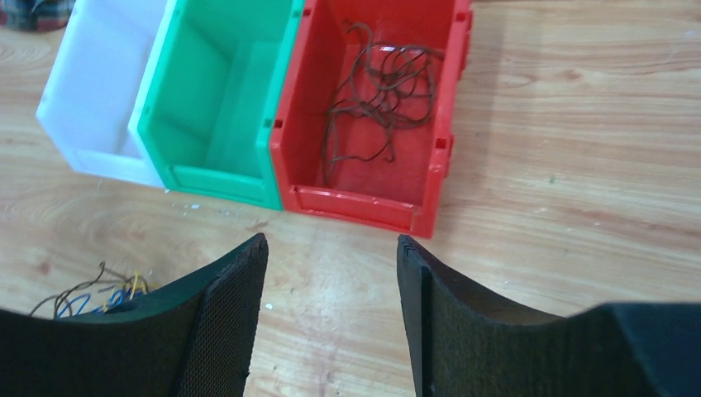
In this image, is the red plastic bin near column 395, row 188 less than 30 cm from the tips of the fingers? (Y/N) Y
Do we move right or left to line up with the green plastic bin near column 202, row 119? I'm going with left.
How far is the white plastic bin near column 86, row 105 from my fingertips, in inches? I estimate 13.5 in.
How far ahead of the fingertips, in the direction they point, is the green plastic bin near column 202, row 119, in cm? Something like 19.6 cm.
